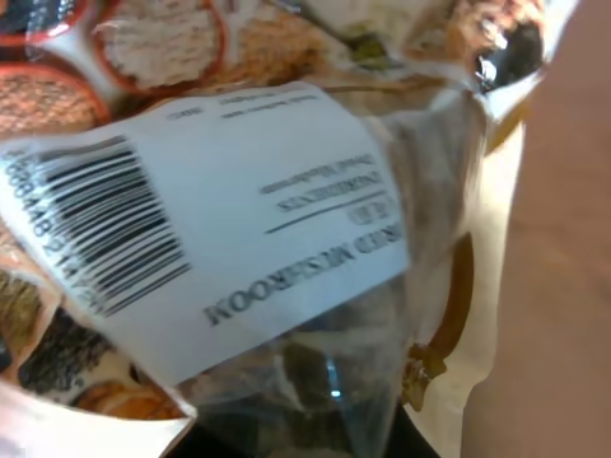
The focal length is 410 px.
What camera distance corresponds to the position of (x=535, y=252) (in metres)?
0.231

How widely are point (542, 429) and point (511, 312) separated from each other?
0.225 feet

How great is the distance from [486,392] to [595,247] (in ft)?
0.342

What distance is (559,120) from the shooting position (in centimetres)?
23.6

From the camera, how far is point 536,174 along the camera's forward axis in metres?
0.231

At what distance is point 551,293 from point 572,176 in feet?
0.218

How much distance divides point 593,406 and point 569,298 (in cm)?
6.5

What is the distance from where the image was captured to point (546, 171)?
23.3cm

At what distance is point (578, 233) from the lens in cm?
23.9

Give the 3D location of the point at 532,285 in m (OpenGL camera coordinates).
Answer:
(0.123, -0.031, -0.230)

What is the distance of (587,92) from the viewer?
0.792ft

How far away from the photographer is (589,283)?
241 millimetres

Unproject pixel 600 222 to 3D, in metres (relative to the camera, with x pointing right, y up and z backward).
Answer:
(0.168, 0.004, -0.243)

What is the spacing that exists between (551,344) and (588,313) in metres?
0.030

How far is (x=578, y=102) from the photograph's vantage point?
24.0cm

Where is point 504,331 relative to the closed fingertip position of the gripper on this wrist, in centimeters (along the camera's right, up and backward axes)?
(11.2, -2.1, -13.1)

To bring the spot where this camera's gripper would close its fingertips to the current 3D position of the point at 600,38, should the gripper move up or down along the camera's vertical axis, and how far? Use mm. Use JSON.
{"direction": "up", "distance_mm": 143}

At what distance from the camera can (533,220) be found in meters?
0.231

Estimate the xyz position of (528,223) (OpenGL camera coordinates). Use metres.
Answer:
(0.121, 0.003, -0.230)

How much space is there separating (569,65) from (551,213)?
8.4cm

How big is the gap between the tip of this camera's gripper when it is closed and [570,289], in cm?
21.0
